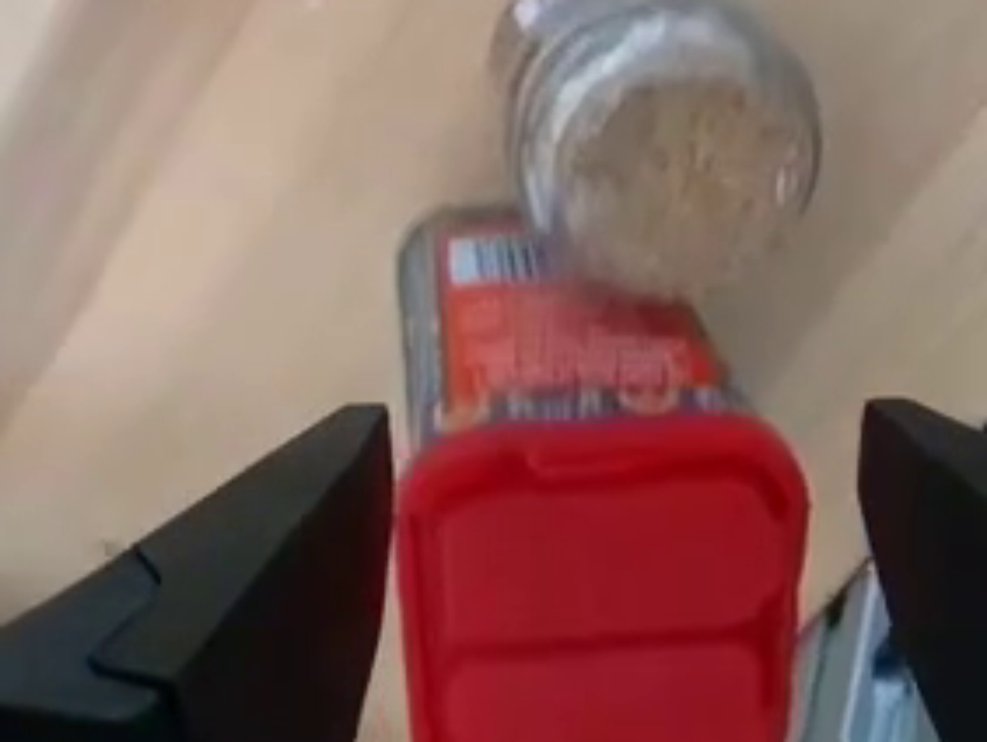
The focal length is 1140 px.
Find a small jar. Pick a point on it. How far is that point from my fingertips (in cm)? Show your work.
Where the fingertips would meet: pixel (611, 458), depth ≈ 11.0 cm
Small jar: pixel (663, 138), depth ≈ 13.3 cm
Ahead = object depth - fingertip depth = 13.3 - 11.0 = 2.3 cm
Right of the fingertips ≈ 0.8 cm
Down from the fingertips ≈ -3.3 cm
Straight-line distance = sqrt(ahead^2 + right^2 + down^2) = sqrt(2.3^2 + 0.8^2 + (-3.3)^2) = 4.1 cm
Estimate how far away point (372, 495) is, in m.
0.098
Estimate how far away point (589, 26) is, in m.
0.145
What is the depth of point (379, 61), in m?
0.186
